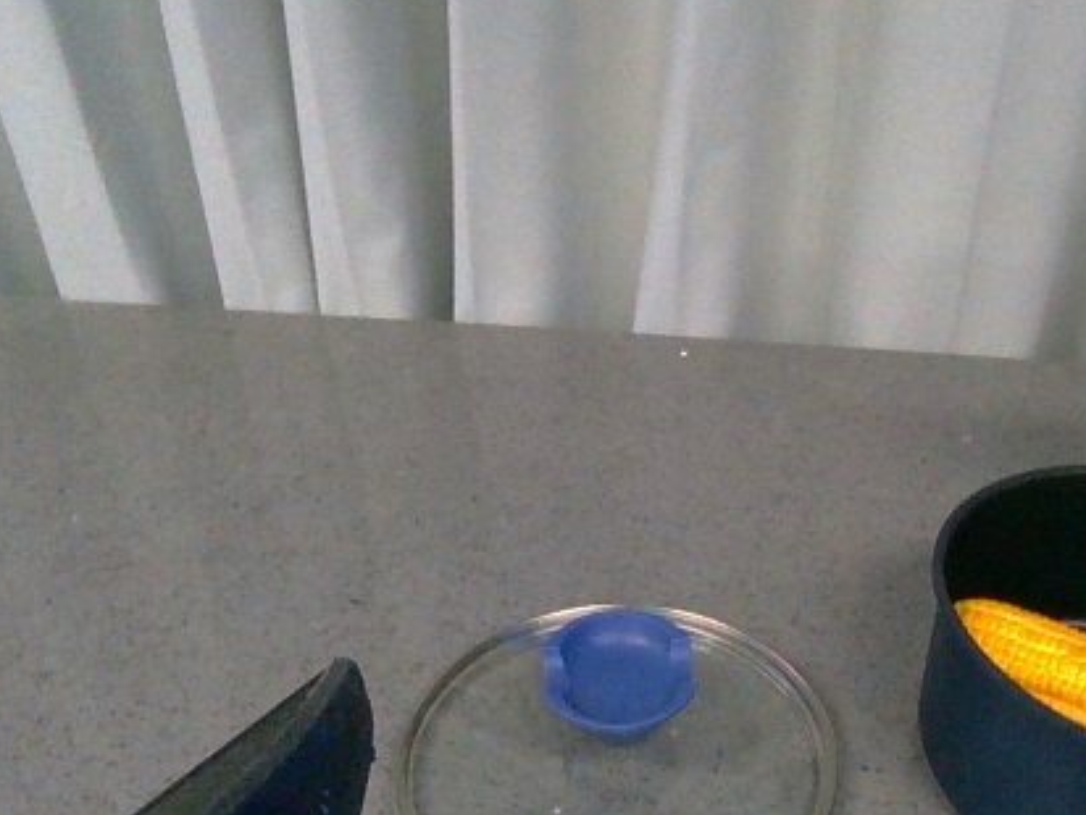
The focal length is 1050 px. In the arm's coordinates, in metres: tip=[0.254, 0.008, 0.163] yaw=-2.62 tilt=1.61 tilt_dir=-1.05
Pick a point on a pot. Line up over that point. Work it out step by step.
Pot: pixel (1082, 813)
Going straight down, the gripper lands: below the picture
Gap right in the picture ~ 0.124 m
Gap up in the picture ~ 0.166 m
Picture right, in the arm's axes = (cos(yaw), sin(yaw)) = (cos(-2.62), sin(-2.62)) = (-0.867, -0.498)
Picture up, in the arm's axes = (-sin(yaw), cos(yaw)) = (0.498, -0.867)
Move = gap right * picture right + gap up * picture up = 0.124 * (-0.867, -0.498) + 0.166 * (0.498, -0.867) = (-0.025, -0.206) m
Goal = tip + move = (0.254, 0.008) + (-0.025, -0.206) = (0.229, -0.198) m
Length of the move = sqrt((-0.025)**2 + (-0.206)**2) = 0.208 m
Already lined up (within 0.02 m)? 0.208 >= 0.02, so no
